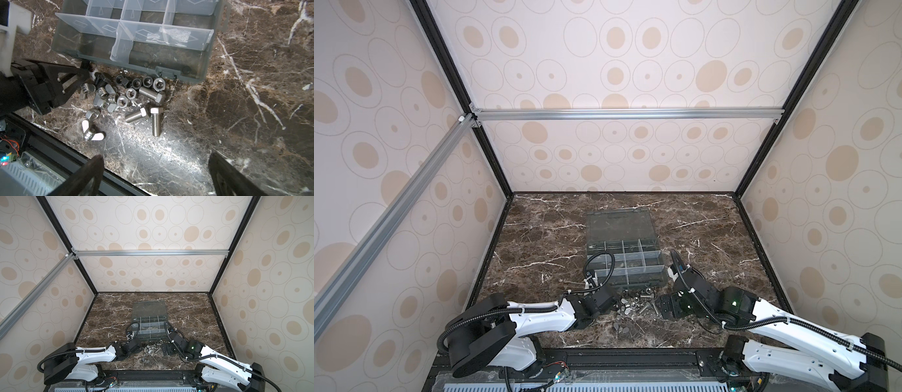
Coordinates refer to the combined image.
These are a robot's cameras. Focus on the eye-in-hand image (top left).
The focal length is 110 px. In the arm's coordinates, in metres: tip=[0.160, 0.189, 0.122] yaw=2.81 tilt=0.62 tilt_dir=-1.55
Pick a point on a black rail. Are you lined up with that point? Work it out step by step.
Black rail: at (56, 152)
Going straight down, the gripper lands at: (170, 132)
Error right in the picture ≈ -0.265 m
Error up in the picture ≈ -0.051 m
Picture right, in the arm's axes = (cos(yaw), sin(yaw)) = (cos(2.81), sin(2.81)) = (-0.946, 0.326)
Picture up, in the arm's axes = (-sin(yaw), cos(yaw)) = (-0.326, -0.946)
Move = error right × picture right + error up × picture up = -0.265 × (-0.946, 0.326) + (-0.051) × (-0.326, -0.946) = (0.267, -0.038) m
New position = tip + move = (0.160, 0.189) + (0.267, -0.038) = (0.427, 0.151) m
Distance to move = √(0.267² + (-0.038)²) = 0.270 m
Lined up (within 0.02 m)? 0.270 ≥ 0.02, so no
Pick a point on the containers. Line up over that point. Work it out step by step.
Containers: at (149, 40)
Going straight down, the gripper lands at: (170, 132)
Error right in the picture ≈ -0.036 m
Error up in the picture ≈ 0.166 m
Picture right, in the arm's axes = (cos(yaw), sin(yaw)) = (cos(2.81), sin(2.81)) = (-0.946, 0.326)
Picture up, in the arm's axes = (-sin(yaw), cos(yaw)) = (-0.326, -0.946)
Move = error right × picture right + error up × picture up = -0.036 × (-0.946, 0.326) + 0.166 × (-0.326, -0.946) = (-0.020, -0.169) m
New position = tip + move = (0.160, 0.189) + (-0.020, -0.169) = (0.140, 0.020) m
Distance to move = √((-0.020)² + (-0.169)²) = 0.170 m
Lined up before moving (within 0.02 m)? 0.170 ≥ 0.02, so no
